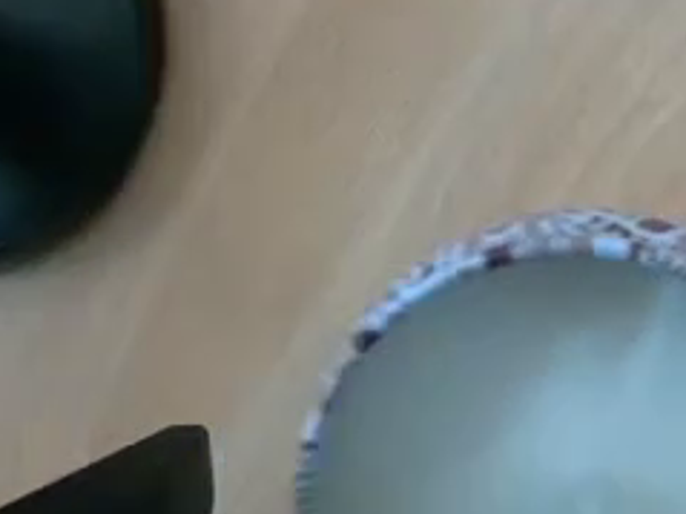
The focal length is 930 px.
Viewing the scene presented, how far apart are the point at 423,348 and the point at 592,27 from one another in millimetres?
48

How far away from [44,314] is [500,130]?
7.2cm

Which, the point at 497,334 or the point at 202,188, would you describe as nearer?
the point at 497,334

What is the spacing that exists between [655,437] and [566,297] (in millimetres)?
17

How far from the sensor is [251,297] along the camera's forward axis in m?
0.130

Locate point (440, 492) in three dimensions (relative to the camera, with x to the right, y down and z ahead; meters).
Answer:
(0.010, 0.024, 0.094)

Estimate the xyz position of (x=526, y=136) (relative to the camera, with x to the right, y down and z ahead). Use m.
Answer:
(0.023, -0.015, 0.116)

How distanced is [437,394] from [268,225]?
0.044 metres

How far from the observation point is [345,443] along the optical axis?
0.092m

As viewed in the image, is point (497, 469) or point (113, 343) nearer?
point (497, 469)

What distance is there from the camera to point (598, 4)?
11.1 centimetres

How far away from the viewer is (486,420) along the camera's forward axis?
0.093 m

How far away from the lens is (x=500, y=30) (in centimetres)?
11.6

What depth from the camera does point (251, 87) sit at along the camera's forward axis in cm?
12.7

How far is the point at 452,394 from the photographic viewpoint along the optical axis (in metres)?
0.093

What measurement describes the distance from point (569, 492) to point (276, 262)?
54 millimetres

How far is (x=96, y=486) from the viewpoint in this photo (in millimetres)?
90

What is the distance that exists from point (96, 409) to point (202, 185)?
37 millimetres

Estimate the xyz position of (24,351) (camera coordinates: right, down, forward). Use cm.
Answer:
(-4.6, 1.4, 14.3)

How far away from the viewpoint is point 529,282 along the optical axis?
89 mm
